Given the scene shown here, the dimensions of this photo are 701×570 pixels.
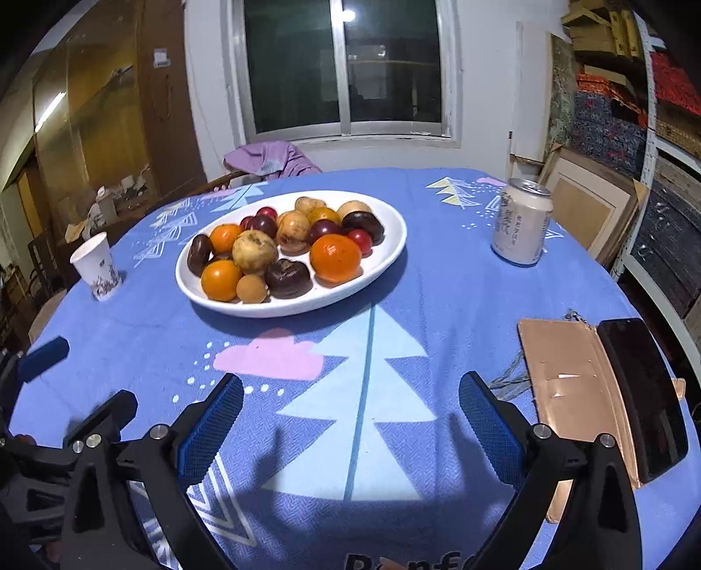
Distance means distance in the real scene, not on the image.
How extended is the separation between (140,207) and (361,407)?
1.282m

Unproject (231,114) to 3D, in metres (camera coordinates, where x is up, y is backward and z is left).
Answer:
(0.959, -1.059, 0.627)

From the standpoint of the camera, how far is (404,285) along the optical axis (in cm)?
25.2

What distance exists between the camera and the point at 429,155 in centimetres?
118.6

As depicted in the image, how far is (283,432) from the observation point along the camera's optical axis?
15.1 cm

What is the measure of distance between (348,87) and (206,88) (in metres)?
0.749

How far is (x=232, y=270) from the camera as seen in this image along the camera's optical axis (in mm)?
218

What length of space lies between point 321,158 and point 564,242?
1.223 meters

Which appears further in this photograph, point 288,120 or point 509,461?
point 288,120

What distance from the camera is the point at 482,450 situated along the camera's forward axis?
0.128 metres

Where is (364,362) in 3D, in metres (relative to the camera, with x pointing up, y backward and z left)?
(-0.045, -0.189, -0.009)

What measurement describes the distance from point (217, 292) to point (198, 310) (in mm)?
52

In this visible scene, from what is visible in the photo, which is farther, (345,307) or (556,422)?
(345,307)

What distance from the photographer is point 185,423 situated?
0.229ft

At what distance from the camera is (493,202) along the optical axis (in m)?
0.394

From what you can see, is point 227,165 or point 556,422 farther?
point 227,165

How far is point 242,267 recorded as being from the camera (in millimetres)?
231
